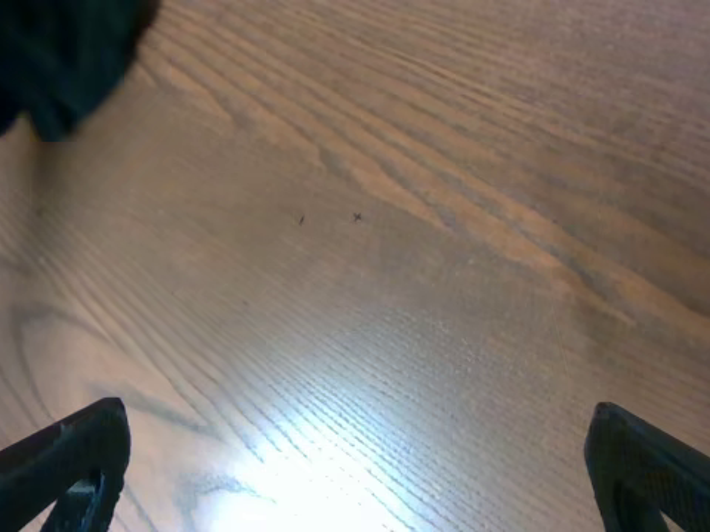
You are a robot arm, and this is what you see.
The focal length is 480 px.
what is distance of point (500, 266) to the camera Looks like 268 mm.
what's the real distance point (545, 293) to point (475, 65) About 147 mm.
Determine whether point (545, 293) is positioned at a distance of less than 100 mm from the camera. nope
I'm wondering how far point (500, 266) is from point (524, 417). roughly 81 mm
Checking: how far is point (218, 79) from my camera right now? Roughly 364 mm.
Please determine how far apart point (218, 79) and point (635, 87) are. Around 282 mm, point to point.
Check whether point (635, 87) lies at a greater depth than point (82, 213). nope
